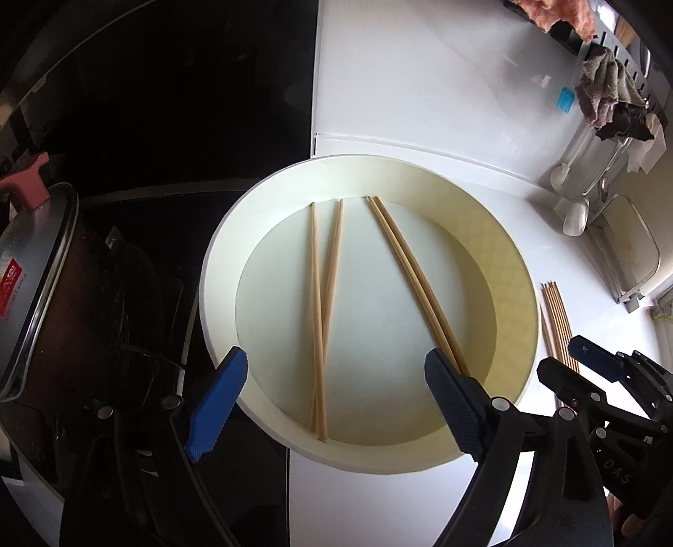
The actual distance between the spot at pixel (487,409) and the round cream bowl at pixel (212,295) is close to 176 mm.
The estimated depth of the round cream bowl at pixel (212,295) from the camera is 170 mm.
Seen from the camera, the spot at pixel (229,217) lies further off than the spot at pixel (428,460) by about 71 mm.
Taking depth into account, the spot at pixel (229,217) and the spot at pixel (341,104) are 245 mm apart.
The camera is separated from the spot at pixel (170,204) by 305 mm.
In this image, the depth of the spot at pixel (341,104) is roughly 303 mm.
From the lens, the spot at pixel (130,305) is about 175 mm away.
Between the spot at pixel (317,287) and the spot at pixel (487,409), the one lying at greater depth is the spot at pixel (317,287).
